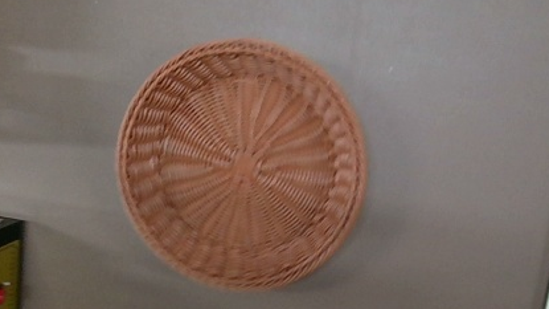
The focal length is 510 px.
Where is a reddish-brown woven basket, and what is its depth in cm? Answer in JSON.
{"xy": [242, 163], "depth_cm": 63.4}
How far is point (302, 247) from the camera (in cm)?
63.1
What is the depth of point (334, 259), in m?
0.665
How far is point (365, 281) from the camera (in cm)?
66.9
